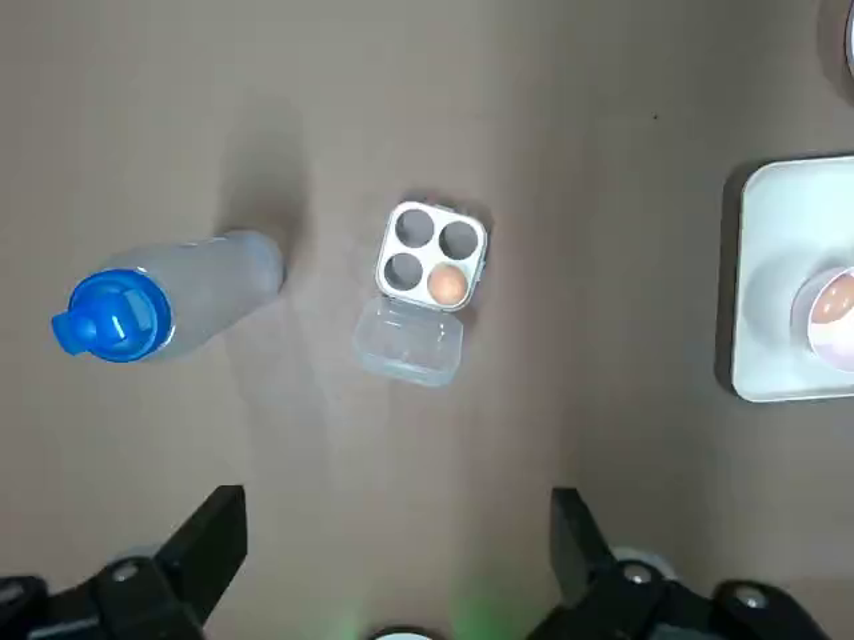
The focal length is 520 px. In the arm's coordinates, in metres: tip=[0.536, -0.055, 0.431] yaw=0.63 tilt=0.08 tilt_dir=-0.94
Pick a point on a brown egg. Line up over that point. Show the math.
Brown egg: pixel (446, 283)
Where the gripper would land: (427, 297)
Error right in the picture: about 0.019 m
Error up in the picture: about 0.016 m
Picture right, in the arm's axes = (cos(yaw), sin(yaw)) = (cos(0.63), sin(0.63)) = (0.808, 0.589)
Picture up, in the arm's axes = (-sin(yaw), cos(yaw)) = (-0.589, 0.808)
Move = error right * picture right + error up * picture up = 0.019 * (0.808, 0.589) + 0.016 * (-0.589, 0.808) = (0.006, 0.024) m
Goal = tip + move = (0.536, -0.055) + (0.006, 0.024) = (0.542, -0.031) m
Distance to move = sqrt(0.006^2 + 0.024^2) = 0.025 m
Lined up to begin with (within 0.02 m)? 0.025 >= 0.02, so no
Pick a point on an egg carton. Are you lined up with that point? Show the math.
Egg carton: pixel (429, 236)
Where the gripper would land: (427, 297)
Error right in the picture: about 0.001 m
Error up in the picture: about 0.061 m
Picture right, in the arm's axes = (cos(yaw), sin(yaw)) = (cos(0.63), sin(0.63)) = (0.808, 0.589)
Picture up, in the arm's axes = (-sin(yaw), cos(yaw)) = (-0.589, 0.808)
Move = error right * picture right + error up * picture up = 0.001 * (0.808, 0.589) + 0.061 * (-0.589, 0.808) = (-0.035, 0.050) m
Goal = tip + move = (0.536, -0.055) + (-0.035, 0.050) = (0.501, -0.005) m
Distance to move = sqrt((-0.035)^2 + 0.050^2) = 0.061 m
Lined up (within 0.02 m)? 0.061 >= 0.02, so no
